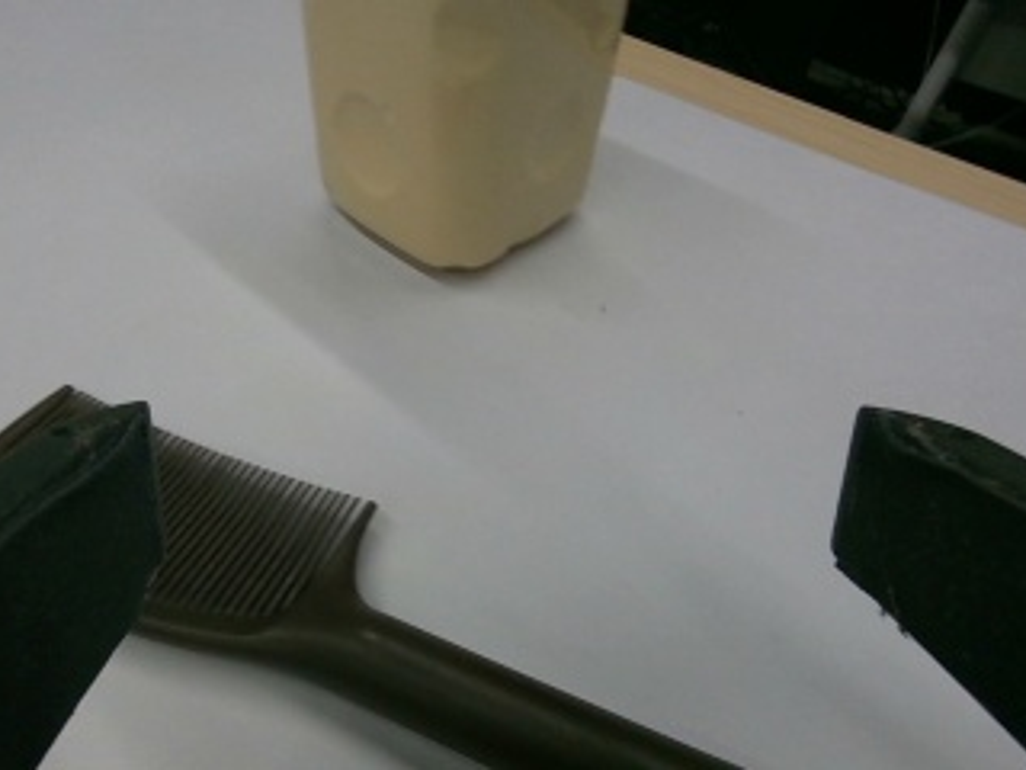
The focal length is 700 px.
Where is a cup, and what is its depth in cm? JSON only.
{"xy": [456, 113], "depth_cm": 19.4}
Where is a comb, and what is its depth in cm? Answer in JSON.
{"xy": [274, 563], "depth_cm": 16.0}
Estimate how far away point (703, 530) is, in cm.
17.9
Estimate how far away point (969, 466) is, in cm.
7.1
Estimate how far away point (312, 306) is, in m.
0.23
